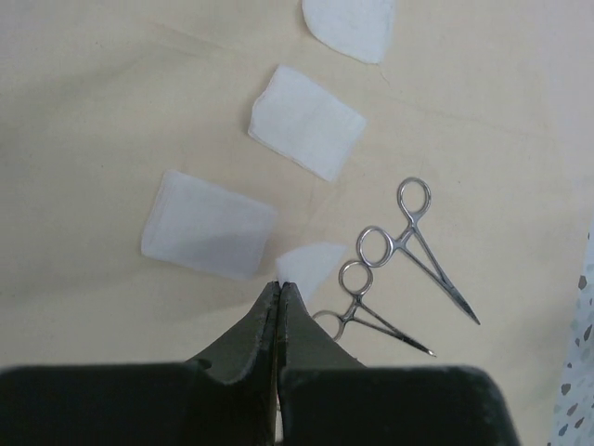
Along the viewing direction, how far away is the spot at (279, 53)? Use centimetres.
Around 20.7 centimeters
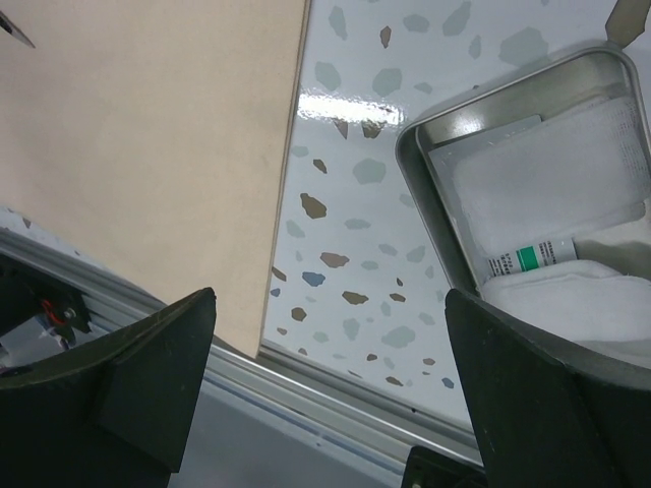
Along the viewing direction, how far away is the spot at (243, 203)? Use centimetres.
Around 27.1 centimeters
